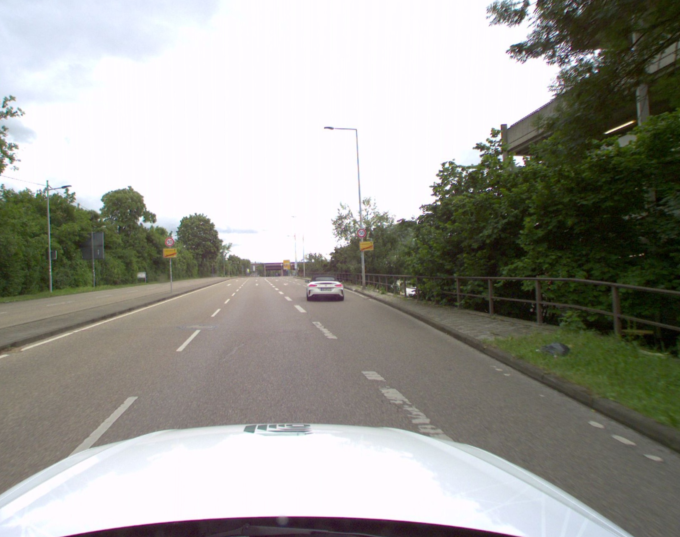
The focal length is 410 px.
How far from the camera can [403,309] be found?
50.2 ft

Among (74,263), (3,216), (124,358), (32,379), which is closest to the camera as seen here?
(32,379)

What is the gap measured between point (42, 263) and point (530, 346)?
30144mm

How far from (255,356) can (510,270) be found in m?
7.71

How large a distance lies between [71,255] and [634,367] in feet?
122

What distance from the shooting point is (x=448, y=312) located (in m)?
12.9

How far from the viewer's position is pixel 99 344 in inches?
308

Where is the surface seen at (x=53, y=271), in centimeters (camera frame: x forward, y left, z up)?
(2736, 2148, -27)

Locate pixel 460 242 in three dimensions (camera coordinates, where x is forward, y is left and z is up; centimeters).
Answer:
(1401, -373, 84)

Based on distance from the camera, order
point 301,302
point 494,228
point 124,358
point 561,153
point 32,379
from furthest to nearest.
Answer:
point 301,302 → point 494,228 → point 561,153 → point 124,358 → point 32,379

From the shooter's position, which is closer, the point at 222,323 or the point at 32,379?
the point at 32,379

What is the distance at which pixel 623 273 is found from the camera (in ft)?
34.2

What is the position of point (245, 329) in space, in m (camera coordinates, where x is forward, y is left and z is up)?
(10.40, 2.53, -1.59)

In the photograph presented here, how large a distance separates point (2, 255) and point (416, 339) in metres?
23.6

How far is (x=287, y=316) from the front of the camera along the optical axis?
528 inches

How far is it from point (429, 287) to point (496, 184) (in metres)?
4.36

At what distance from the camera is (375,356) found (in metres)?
7.41

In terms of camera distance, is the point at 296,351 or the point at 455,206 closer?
the point at 296,351

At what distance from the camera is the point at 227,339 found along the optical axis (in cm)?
877

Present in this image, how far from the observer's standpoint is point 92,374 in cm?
553

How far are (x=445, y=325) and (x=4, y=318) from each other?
13.8 meters

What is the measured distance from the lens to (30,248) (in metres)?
23.2

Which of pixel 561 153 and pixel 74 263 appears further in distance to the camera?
pixel 74 263
